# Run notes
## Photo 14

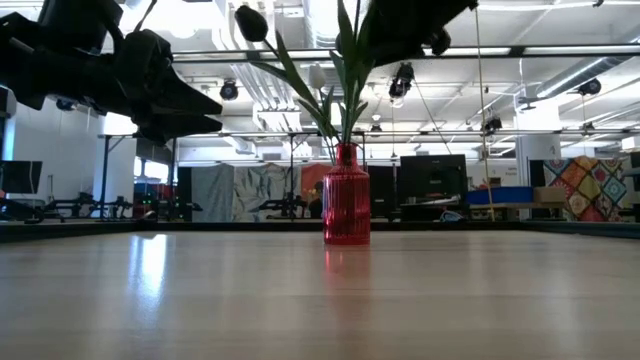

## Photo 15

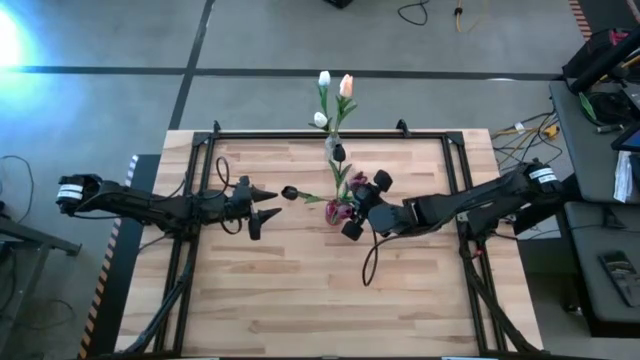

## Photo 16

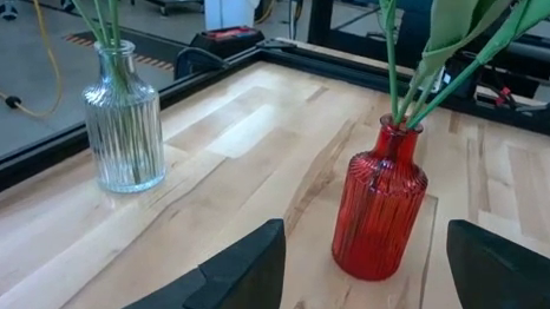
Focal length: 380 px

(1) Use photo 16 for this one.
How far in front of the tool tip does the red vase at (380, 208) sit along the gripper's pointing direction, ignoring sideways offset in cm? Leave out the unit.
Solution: 14.4
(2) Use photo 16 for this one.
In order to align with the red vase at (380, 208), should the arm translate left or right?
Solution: right
